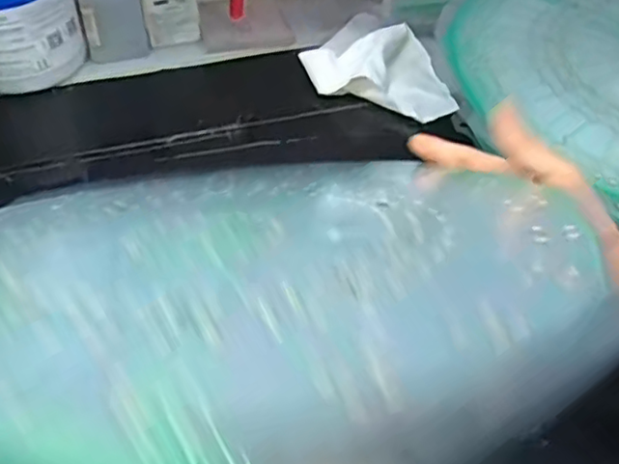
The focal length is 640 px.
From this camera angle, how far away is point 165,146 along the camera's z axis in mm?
544

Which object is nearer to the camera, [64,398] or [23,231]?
[64,398]

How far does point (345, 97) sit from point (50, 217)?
0.32 metres

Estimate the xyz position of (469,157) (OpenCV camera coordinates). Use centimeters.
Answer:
(10.7, -4.9, 42.3)

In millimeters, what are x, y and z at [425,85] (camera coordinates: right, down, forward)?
(106, -134, 582)

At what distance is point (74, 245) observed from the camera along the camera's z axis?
0.33 metres

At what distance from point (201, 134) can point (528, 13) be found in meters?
0.31

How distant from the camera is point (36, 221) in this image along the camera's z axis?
0.36 meters

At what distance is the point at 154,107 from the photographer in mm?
660

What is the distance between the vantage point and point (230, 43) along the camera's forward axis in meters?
0.63

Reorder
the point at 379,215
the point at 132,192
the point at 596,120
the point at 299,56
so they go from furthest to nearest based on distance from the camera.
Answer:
the point at 299,56 > the point at 596,120 > the point at 132,192 > the point at 379,215

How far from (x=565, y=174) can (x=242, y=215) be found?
0.18 meters

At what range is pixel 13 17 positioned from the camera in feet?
1.71

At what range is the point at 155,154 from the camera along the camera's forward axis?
525 mm

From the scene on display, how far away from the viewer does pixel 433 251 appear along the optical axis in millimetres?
271

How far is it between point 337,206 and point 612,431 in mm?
222

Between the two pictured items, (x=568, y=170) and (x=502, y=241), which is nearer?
(x=502, y=241)

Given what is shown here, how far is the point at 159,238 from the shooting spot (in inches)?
12.59

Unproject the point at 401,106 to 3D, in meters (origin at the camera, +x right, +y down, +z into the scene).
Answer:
(0.084, -0.114, 0.581)

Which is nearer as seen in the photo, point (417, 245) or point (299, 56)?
point (417, 245)

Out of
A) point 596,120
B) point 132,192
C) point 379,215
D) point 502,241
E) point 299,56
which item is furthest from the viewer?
point 299,56

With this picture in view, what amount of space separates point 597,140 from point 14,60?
1.547 ft

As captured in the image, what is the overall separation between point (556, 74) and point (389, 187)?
235mm
